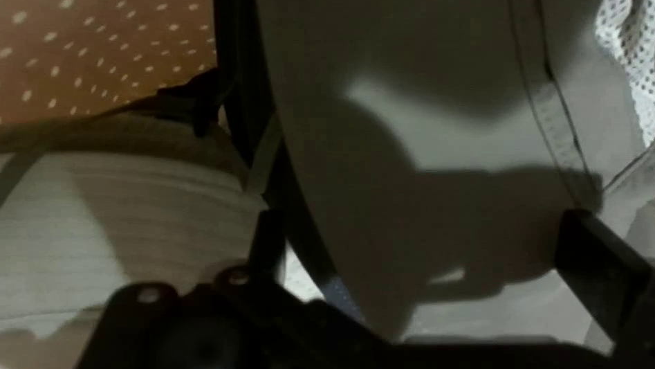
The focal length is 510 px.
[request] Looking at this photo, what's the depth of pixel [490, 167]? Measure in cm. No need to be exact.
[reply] Looks like 16 centimetres.
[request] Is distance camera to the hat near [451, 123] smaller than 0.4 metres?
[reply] Yes
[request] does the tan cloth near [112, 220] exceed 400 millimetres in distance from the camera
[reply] No
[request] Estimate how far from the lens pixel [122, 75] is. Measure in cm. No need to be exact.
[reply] I'd estimate 26 centimetres.
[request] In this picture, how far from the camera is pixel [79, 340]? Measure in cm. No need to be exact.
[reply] Roughly 18 centimetres.
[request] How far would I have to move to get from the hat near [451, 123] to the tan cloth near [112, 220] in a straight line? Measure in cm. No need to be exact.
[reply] I get 12 centimetres.
